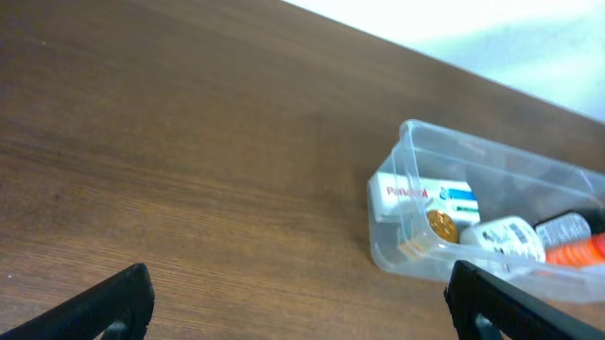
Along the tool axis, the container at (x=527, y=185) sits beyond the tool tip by 25.6 cm.
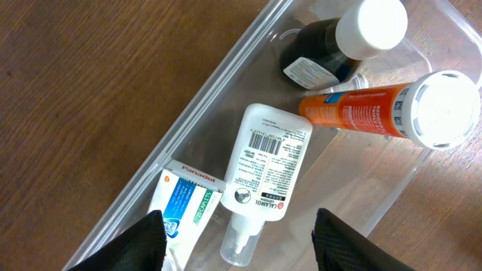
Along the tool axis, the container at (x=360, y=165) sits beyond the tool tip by 14.3 cm.
